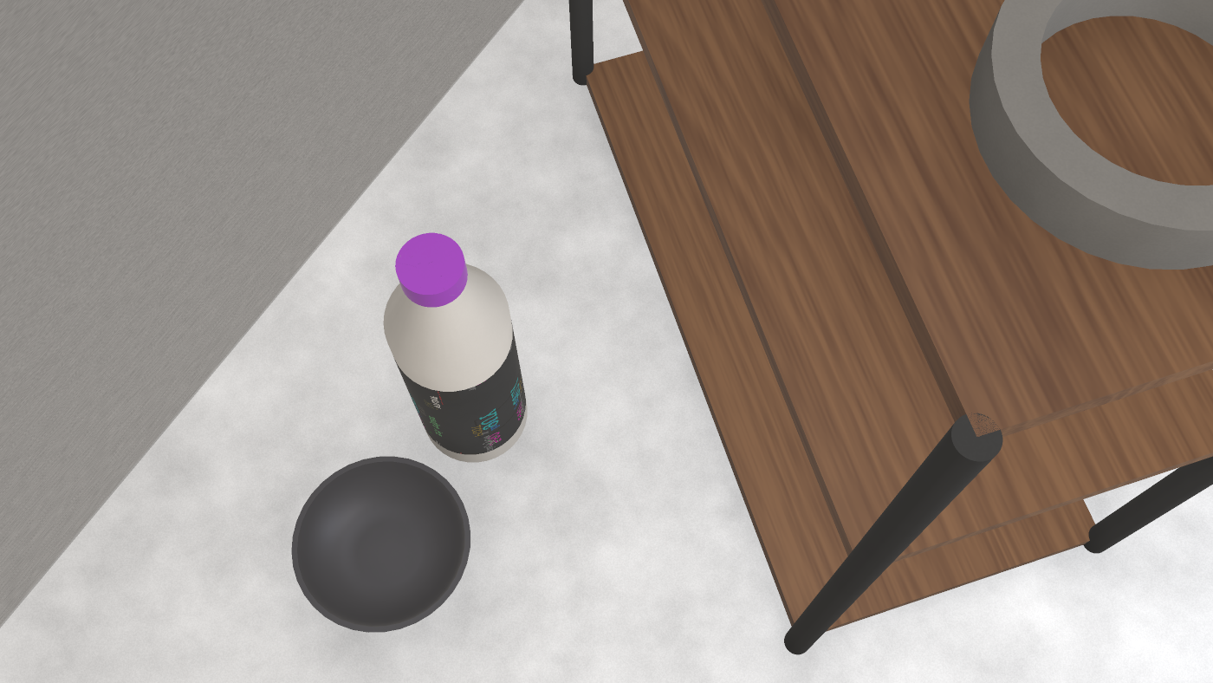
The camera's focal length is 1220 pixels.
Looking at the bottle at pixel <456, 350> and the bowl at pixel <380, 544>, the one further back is the bowl.
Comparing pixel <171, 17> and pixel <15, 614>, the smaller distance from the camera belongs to pixel <15, 614>.
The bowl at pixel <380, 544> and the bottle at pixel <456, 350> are 166 millimetres apart.
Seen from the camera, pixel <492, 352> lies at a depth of 575 millimetres.
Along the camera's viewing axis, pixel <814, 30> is 388 millimetres out.
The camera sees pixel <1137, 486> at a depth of 690 millimetres.
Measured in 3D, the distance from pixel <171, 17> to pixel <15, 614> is 1166 millimetres.
